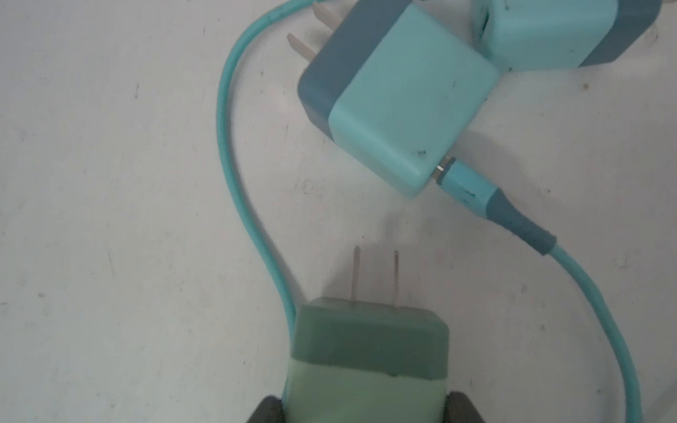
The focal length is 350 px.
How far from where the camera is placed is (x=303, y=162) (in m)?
0.12

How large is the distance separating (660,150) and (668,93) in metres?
0.02

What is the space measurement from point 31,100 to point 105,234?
0.204 feet

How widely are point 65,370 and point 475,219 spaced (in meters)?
0.15

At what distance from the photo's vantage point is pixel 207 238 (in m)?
0.12

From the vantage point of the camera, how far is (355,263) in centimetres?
11.4

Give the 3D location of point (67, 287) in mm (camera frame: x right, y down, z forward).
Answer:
(-96, 26, 130)

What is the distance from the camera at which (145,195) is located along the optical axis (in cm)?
13.1

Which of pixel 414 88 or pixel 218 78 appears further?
pixel 218 78

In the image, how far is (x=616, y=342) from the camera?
0.320 feet

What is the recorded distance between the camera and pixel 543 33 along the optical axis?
9.4 cm

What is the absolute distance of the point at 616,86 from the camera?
0.368ft

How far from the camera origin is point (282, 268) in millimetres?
119

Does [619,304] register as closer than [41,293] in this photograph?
Yes

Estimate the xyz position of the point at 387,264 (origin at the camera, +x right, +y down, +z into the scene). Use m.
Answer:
(0.017, 0.017, 0.114)

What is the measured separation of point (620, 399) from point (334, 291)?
3.52 inches
